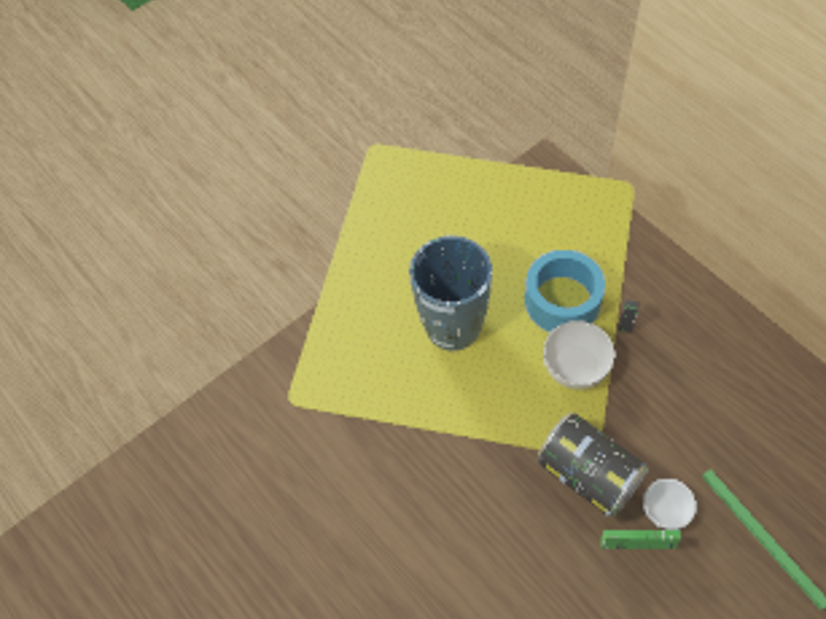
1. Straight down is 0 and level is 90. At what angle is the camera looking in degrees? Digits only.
30
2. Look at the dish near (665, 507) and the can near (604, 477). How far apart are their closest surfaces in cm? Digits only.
1.1
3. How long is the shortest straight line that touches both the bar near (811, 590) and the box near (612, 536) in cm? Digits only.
8.0
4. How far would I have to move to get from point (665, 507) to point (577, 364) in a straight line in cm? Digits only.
20.9
